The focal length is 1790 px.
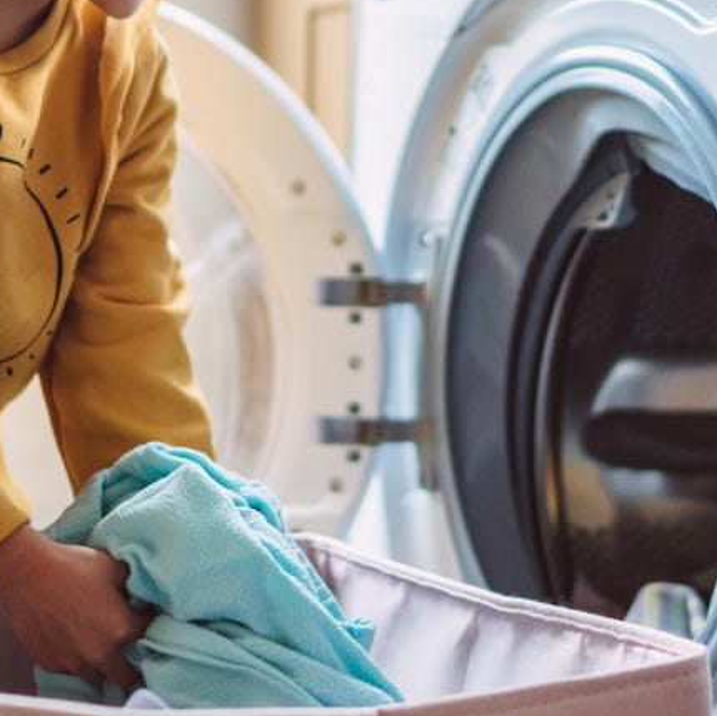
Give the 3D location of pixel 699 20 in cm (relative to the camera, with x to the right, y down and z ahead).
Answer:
(19, -19, 99)

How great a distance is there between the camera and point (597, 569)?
128 cm

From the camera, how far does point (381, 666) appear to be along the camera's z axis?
1.01 m

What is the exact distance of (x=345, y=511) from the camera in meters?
1.34

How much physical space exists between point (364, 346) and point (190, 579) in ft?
1.53

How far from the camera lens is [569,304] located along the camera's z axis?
126 centimetres

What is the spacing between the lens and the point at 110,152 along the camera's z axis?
1.16 m

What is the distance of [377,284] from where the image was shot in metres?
1.33

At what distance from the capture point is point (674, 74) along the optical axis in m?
1.01

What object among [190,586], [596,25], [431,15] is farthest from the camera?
[431,15]

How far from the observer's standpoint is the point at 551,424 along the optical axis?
128cm

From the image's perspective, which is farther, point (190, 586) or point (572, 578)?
point (572, 578)

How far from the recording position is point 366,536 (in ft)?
4.59

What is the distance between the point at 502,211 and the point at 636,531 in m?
0.24

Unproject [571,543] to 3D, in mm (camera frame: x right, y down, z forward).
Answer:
(150, 130, 1283)

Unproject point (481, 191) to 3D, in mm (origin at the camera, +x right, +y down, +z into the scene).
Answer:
(87, -119, 1272)

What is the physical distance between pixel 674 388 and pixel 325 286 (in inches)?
10.4

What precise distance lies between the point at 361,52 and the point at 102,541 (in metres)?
0.60

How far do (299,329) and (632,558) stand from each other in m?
0.29

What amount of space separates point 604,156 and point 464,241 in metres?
0.15

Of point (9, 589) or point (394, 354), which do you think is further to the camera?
point (394, 354)

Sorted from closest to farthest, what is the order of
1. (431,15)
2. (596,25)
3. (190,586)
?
(190,586) → (596,25) → (431,15)
